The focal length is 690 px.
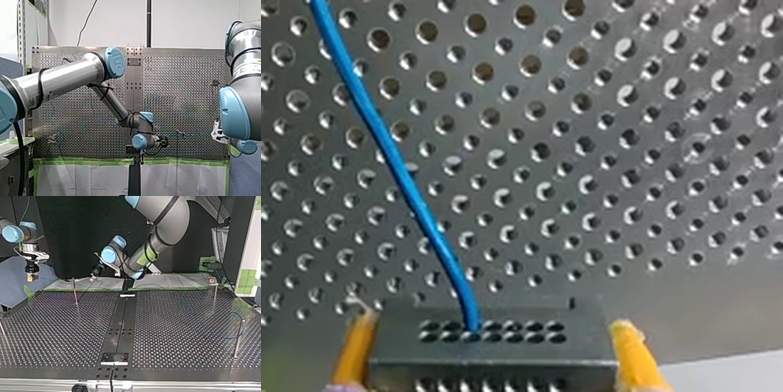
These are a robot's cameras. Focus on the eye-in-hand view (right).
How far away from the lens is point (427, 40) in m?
0.289

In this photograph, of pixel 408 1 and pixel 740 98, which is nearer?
pixel 408 1

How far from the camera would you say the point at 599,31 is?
0.964 ft

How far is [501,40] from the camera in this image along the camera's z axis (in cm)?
29.3

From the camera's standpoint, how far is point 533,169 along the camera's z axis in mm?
317

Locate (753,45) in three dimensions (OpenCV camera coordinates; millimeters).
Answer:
(96, -62, 299)

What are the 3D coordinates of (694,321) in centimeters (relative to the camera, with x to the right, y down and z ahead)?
(9.1, 6.6, 36.7)

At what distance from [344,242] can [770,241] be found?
207 millimetres

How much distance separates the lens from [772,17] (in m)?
0.298

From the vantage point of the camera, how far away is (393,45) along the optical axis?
0.937ft

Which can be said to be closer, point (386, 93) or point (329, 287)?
point (386, 93)

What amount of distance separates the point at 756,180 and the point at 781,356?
113 millimetres

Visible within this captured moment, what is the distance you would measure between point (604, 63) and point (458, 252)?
11.2 cm

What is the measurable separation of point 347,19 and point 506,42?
65 millimetres

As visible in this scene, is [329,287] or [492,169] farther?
[329,287]

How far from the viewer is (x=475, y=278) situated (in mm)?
344

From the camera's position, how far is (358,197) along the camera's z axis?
0.317 m

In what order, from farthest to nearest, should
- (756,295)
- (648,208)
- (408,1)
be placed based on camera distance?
(756,295), (648,208), (408,1)

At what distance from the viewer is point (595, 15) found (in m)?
0.287

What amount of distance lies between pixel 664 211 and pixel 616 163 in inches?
1.42

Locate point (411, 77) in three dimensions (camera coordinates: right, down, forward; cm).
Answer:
(-4.6, -5.0, 29.2)

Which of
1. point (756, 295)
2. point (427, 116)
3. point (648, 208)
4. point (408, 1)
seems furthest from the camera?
point (756, 295)

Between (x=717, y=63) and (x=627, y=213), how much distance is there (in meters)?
0.080
